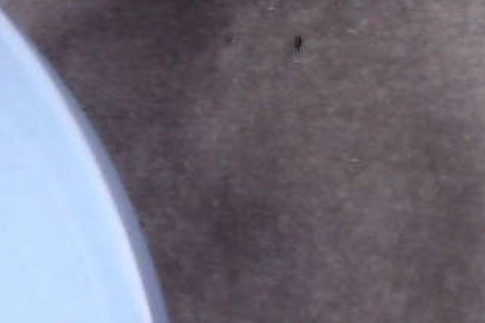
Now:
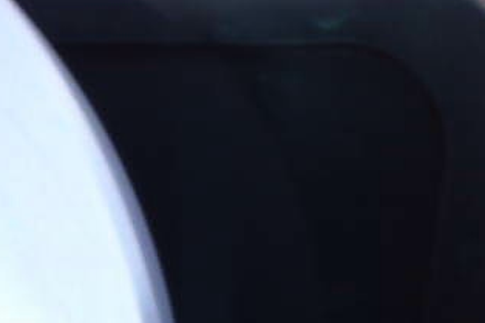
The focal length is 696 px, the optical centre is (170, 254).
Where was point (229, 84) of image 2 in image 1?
out of view
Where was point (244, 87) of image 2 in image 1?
out of view
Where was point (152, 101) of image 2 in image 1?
out of view
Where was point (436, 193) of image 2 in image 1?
out of view
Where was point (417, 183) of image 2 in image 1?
out of view
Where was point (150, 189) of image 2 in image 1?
out of view
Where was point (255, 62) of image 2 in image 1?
out of view
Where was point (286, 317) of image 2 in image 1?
out of view
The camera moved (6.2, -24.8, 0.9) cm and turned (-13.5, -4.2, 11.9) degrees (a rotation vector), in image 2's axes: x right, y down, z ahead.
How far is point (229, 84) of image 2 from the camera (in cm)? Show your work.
In image 1: out of view, so can't triangulate
Depth: about 11.9 cm
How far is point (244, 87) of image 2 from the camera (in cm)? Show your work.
In image 1: out of view, so can't triangulate
Depth: about 11.8 cm
